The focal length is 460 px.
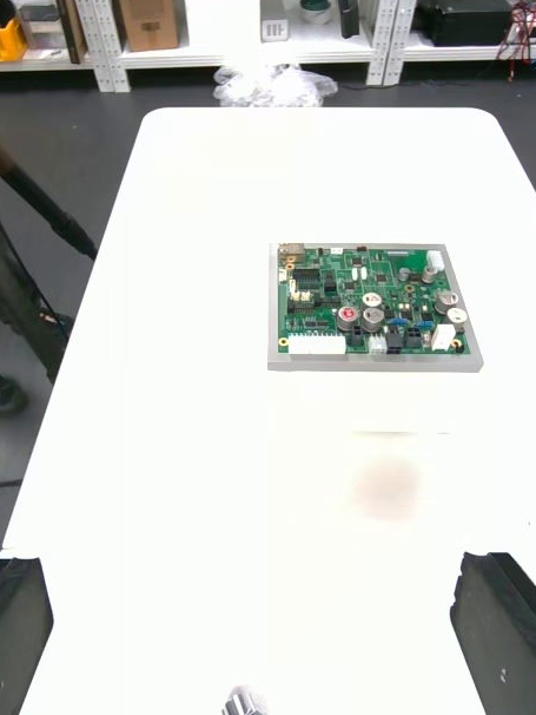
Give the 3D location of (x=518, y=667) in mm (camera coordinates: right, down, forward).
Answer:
(44, 54, 80)

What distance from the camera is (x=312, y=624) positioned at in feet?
1.409

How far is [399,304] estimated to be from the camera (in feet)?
1.559

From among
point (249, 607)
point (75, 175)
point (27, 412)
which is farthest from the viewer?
point (75, 175)

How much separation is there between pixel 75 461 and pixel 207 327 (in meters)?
0.242

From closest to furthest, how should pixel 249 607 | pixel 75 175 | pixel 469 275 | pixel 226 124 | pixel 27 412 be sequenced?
pixel 249 607 → pixel 469 275 → pixel 226 124 → pixel 27 412 → pixel 75 175

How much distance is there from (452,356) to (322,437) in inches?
7.20

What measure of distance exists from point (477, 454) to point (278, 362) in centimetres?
27.6

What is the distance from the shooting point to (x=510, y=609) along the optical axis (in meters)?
0.085

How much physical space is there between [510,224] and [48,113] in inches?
88.82

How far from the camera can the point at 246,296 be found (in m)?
0.675

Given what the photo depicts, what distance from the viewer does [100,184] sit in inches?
73.57

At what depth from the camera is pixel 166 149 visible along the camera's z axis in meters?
0.907

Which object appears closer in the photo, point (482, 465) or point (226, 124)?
point (482, 465)

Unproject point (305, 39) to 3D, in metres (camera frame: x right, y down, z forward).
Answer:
(0.201, -1.697, 2.461)

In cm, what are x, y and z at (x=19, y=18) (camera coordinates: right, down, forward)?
(-118.7, -162.1, 218.9)

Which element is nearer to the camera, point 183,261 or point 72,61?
point 183,261

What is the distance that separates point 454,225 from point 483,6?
2.315m

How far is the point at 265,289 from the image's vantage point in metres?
0.684

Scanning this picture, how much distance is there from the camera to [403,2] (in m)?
2.239

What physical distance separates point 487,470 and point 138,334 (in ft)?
1.532

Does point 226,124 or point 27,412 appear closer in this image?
point 226,124

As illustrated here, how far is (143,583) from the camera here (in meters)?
0.449
